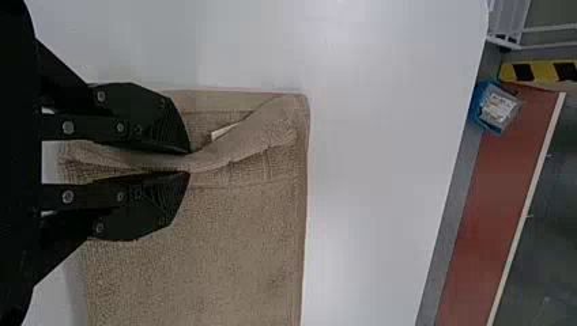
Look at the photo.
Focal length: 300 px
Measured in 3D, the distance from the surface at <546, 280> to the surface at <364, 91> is 390.9 centimetres.
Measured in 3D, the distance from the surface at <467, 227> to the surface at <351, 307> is 202.1 centimetres.
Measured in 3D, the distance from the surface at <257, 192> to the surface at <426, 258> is 26.8 centimetres.
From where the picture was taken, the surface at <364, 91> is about 26.4 centimetres away.
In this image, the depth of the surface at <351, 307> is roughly 33.5 centimetres.
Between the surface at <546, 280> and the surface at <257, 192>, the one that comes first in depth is the surface at <257, 192>.
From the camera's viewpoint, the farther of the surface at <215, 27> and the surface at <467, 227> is the surface at <467, 227>.
